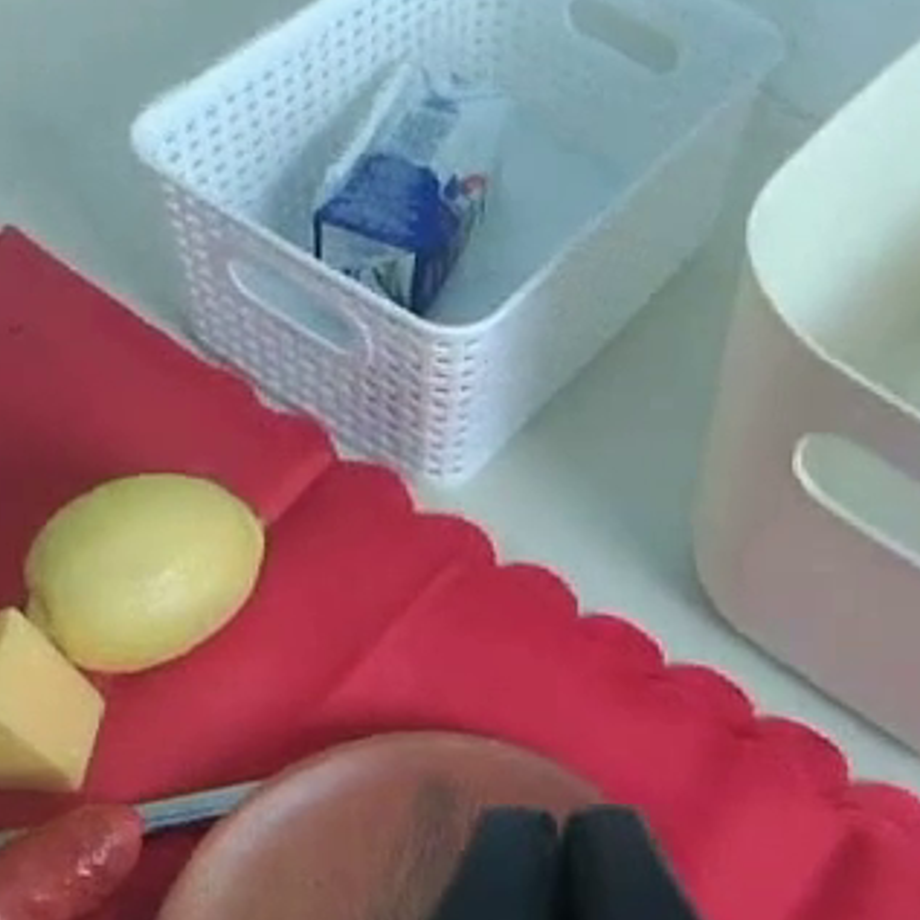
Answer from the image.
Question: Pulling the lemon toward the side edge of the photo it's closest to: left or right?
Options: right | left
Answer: left

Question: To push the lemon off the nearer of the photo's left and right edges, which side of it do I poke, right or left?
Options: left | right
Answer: right

